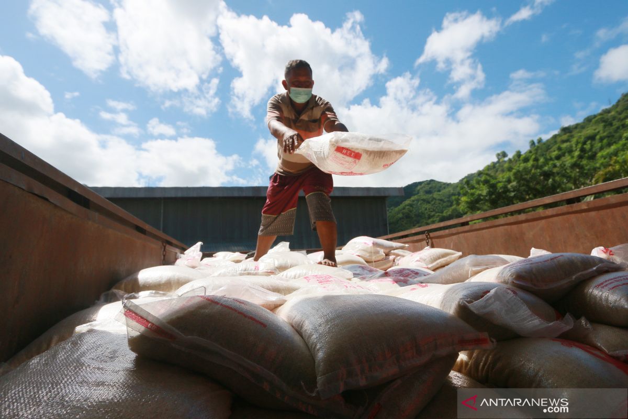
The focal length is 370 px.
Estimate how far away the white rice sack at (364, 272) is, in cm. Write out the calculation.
Opposite edges: (338, 267), (383, 271)
True span ≈ 29.5 cm
Apparent span = sqrt((383 - 338)^2 + (271 - 267)^2) = 45 px
Distance from the camera = focal length * true span / apparent span = 370 * 29.5 / 45 = 242.6 cm
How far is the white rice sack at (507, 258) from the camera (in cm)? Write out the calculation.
Opposite edges: (492, 254), (521, 256)
True span ≈ 16.7 cm
Apparent span = sqrt((521 - 492)^2 + (256 - 254)^2) = 29 px
Distance from the camera = focal length * true span / apparent span = 370 * 16.7 / 29 = 213.1 cm
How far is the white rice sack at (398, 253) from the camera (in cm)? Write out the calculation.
Opposite edges: (388, 254), (412, 252)
True span ≈ 23.7 cm
Apparent span = sqrt((412 - 388)^2 + (254 - 252)^2) = 24 px
Distance from the camera = focal length * true span / apparent span = 370 * 23.7 / 24 = 365.4 cm
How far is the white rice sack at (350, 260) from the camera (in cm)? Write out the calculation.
Opposite edges: (337, 263), (367, 263)
True span ≈ 25.4 cm
Apparent span = 367 - 337 = 30 px
Distance from the camera = focal length * true span / apparent span = 370 * 25.4 / 30 = 313.3 cm
